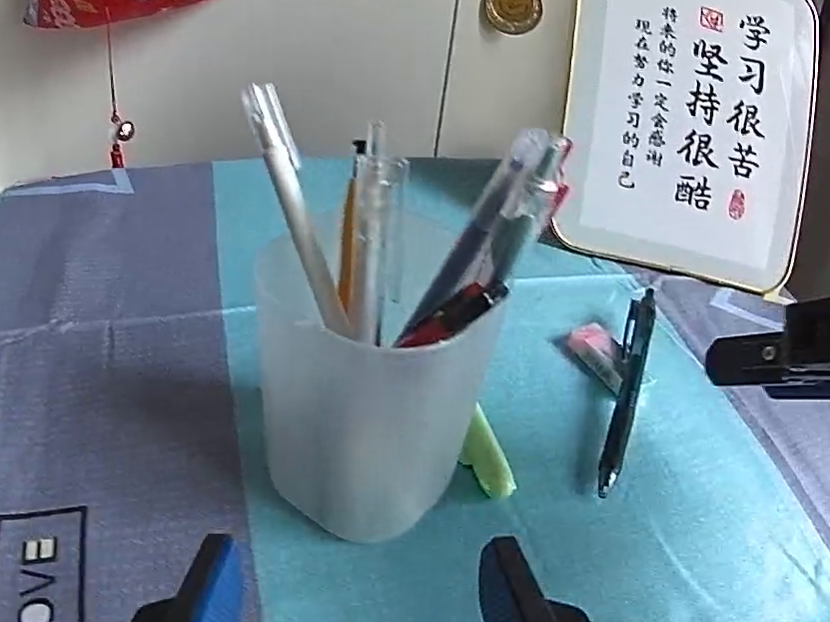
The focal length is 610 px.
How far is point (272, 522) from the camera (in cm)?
22.0
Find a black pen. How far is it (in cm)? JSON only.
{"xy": [641, 314], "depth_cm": 29.7}
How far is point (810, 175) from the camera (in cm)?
71.2
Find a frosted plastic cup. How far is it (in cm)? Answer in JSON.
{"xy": [364, 422], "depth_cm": 17.0}
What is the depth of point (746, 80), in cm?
32.2
